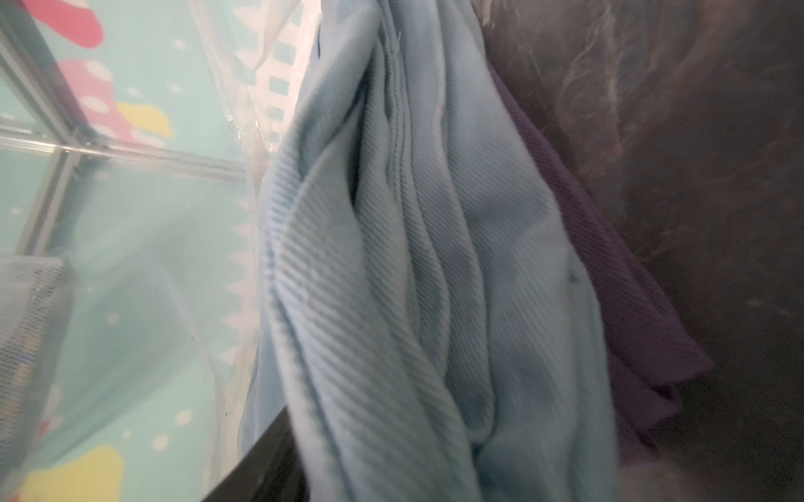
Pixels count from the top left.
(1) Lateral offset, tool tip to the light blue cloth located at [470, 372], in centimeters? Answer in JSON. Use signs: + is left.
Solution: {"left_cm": -2}
